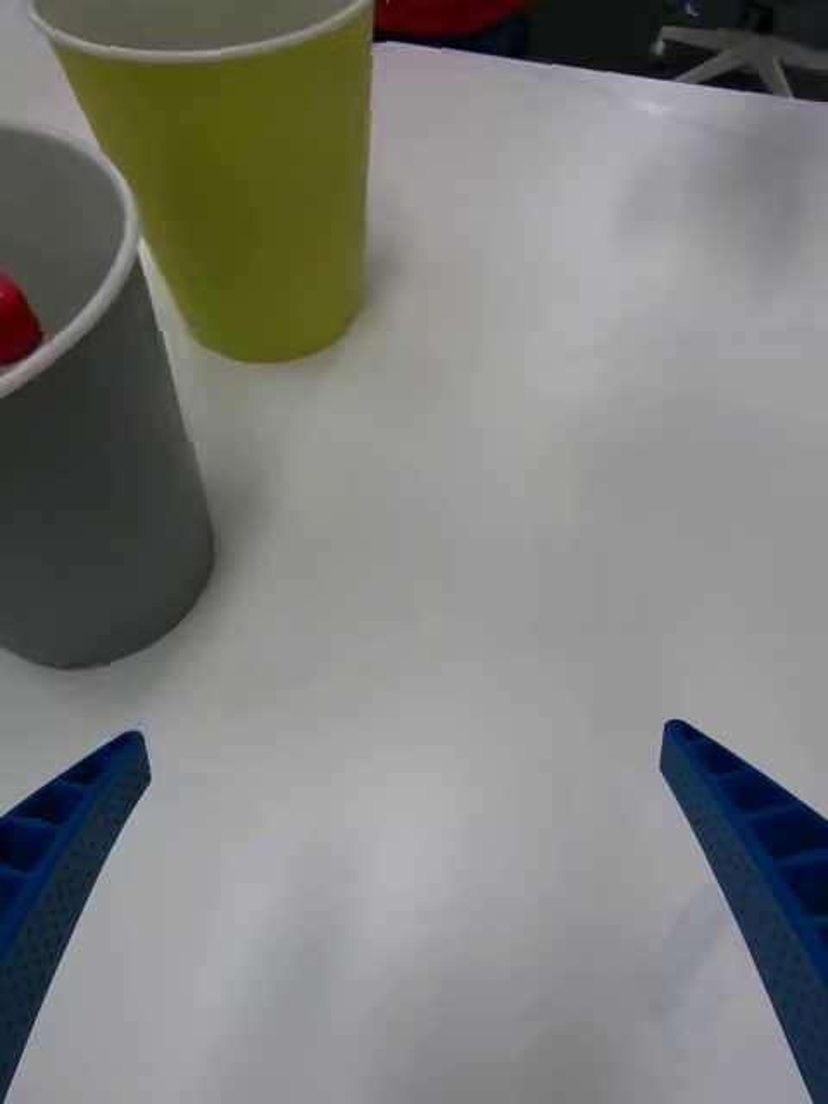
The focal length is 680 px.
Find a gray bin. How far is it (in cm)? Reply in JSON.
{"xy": [88, 468], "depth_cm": 27.9}
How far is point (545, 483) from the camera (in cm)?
46.4
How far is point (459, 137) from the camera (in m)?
0.690
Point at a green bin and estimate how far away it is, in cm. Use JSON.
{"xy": [242, 192], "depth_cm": 41.5}
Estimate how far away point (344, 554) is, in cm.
43.4
